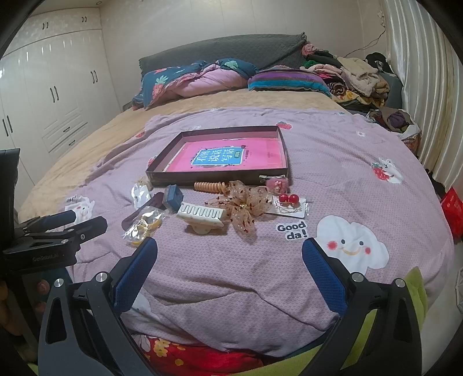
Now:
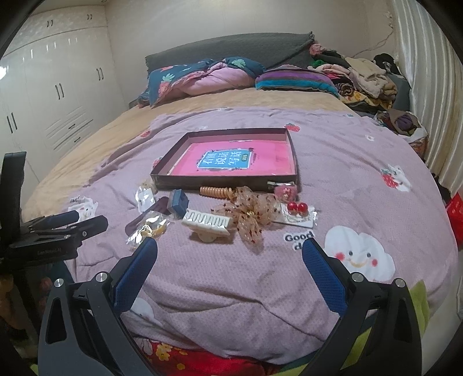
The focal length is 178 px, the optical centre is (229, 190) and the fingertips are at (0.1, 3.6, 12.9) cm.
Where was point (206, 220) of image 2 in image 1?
[200, 213]
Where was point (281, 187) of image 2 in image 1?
[273, 180]
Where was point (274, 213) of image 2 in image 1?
[266, 205]
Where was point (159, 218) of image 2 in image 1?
[154, 213]
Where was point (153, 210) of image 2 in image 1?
[148, 205]
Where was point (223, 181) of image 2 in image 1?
[217, 176]
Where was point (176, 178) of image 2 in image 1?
[171, 174]
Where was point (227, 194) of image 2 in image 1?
[220, 188]
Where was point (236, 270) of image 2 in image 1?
[231, 260]
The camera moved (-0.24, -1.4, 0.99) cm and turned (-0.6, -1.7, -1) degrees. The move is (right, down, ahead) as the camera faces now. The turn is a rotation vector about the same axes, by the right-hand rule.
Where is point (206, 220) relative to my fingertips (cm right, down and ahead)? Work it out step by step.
Match in image 1: (200, 213)
Lens distortion: small
Without the rotation = (200, 213) rotated by (0.6, 1.7, 1) degrees = (205, 211)
Parallax in y = 211 − 220 = -9 px, too small to triangulate
Depth by eye ≈ 25.3 cm
Right of the camera ≈ -3.4 cm
Down from the camera ≈ 4.4 cm
Offset = (right, down, depth) − fingertips = (-3.4, 4.4, 25.3) − (0.1, 3.6, 12.9) = (-3.5, 0.8, 12.4) cm
Between the fingers? no
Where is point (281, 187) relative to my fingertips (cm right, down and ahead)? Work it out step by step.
Match in image 1: (273, 180)
Lens distortion: small
Without the rotation = (273, 180) rotated by (0.6, 1.7, 1) degrees = (279, 179)
Parallax in y = 179 − 187 = -8 px, too small to triangulate
Depth by eye ≈ 28.9 cm
Right of the camera ≈ 8.7 cm
Down from the camera ≈ -0.5 cm
Offset = (right, down, depth) − fingertips = (8.7, -0.5, 28.9) − (0.1, 3.6, 12.9) = (8.6, -4.1, 16.0) cm
Between the fingers? no
